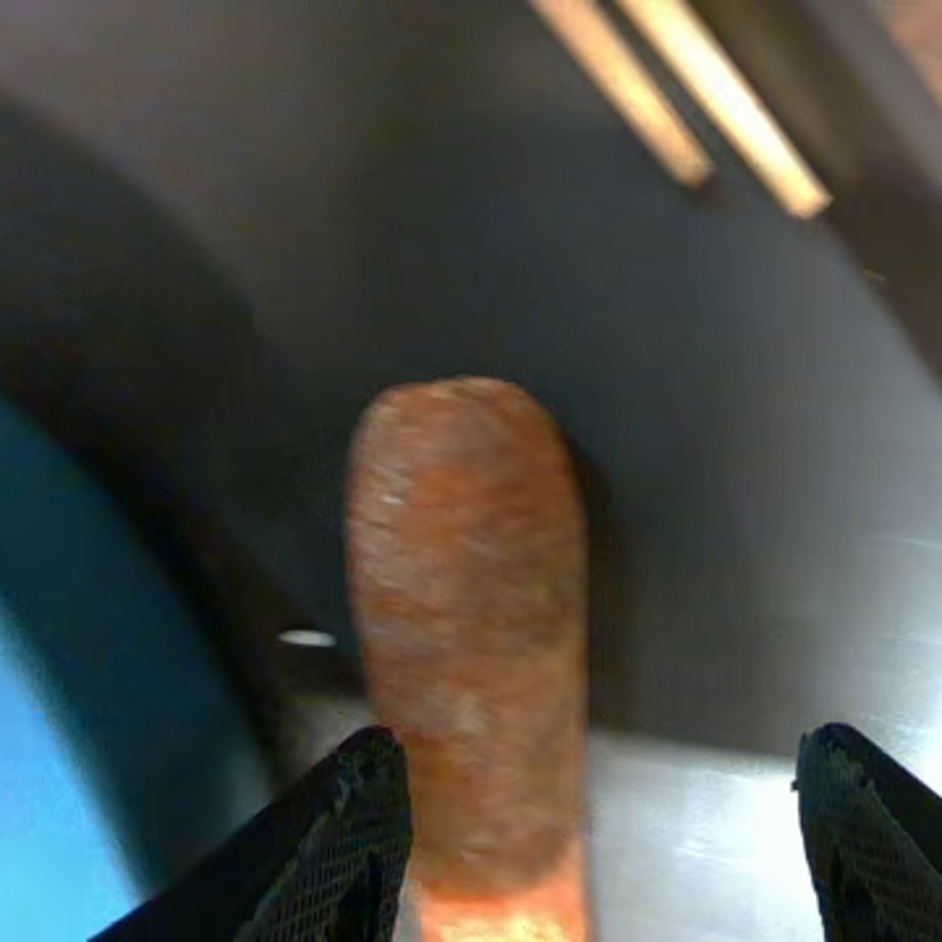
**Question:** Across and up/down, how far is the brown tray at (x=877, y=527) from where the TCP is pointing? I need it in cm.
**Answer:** right: 3.7 cm; up: 1.8 cm

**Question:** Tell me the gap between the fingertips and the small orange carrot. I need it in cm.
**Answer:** 2.4 cm

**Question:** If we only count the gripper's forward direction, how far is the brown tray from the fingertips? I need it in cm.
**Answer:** 2.4 cm

